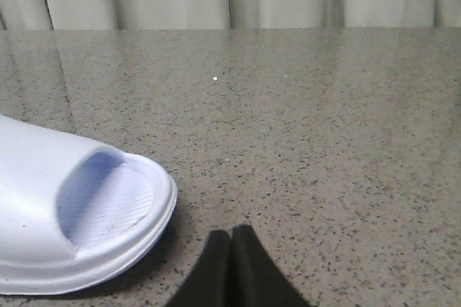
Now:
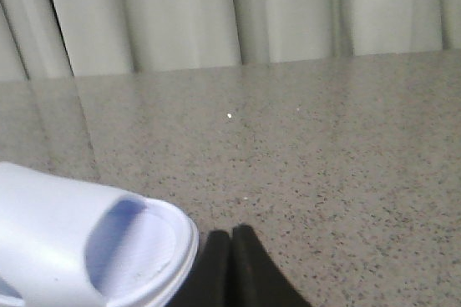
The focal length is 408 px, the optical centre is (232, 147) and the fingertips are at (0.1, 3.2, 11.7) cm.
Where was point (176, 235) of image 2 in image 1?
[154, 190]
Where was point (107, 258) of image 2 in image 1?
[80, 209]
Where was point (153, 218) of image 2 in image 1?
[130, 173]
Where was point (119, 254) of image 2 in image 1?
[93, 206]
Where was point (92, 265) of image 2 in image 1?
[63, 215]
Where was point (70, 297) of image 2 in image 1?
[38, 245]
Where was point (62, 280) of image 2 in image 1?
[30, 227]
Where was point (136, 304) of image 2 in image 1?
[109, 254]
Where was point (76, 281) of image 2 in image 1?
[45, 229]
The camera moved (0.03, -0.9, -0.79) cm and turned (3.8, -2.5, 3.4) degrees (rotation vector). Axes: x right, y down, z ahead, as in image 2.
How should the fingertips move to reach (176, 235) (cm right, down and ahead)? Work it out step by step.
Same point in image 1: (154, 190)
Lens distortion: small
Without the rotation = (154, 190) rotated by (-3.8, 2.5, -3.4) degrees = (175, 221)
Shift in y = 221 - 235 = -14 px
Pixels from centre = 221 - 147 = 74 px
Depth = (focal length × move down - pixels from centre × move ahead) / shift = (408 × (-0.9) - 74 × (-0.79)) / (-14) = (-367.2 - (-58.46)) / (-14) = -308.74 / (-14) = 22.1 cm
Right of the camera = (x - centre x) × depth / focal length = (176 - 232) × 22.1 / 408 = -3.0 cm
Down from the camera = (y - centre y) × depth / focal length = (235 - 147) × 22.1 / 408 = 4.8 cm
From the fingertips = (right, down, depth) - fingertips = (-3.0, 4.8, 22.1) - (0.1, 3.2, 11.7) = (-3.1, 1.6, 10.4) cm
Between the fingers? no
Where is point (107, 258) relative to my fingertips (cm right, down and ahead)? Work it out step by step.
Same point in image 1: (80, 209)
Lens distortion: small
Without the rotation = (80, 209) rotated by (-3.8, 2.5, -3.4) degrees = (103, 244)
Shift in y = 244 - 258 = -14 px
Pixels from centre = 244 - 147 = 97 px
Depth = (focal length × move down - pixels from centre × move ahead) / shift = (408 × (-0.9) - 97 × (-0.79)) / (-14) = (-367.2 - (-76.63)) / (-14) = -290.57 / (-14) = 20.8 cm
Right of the camera = (x - centre x) × depth / focal length = (107 - 232) × 20.8 / 408 = -6.4 cm
Down from the camera = (y - centre y) × depth / focal length = (258 - 147) × 20.8 / 408 = 5.7 cm
From the fingertips = (right, down, depth) - fingertips = (-6.4, 5.7, 20.8) - (0.1, 3.2, 11.7) = (-6.5, 2.5, 9.1) cm
Between the fingers? no
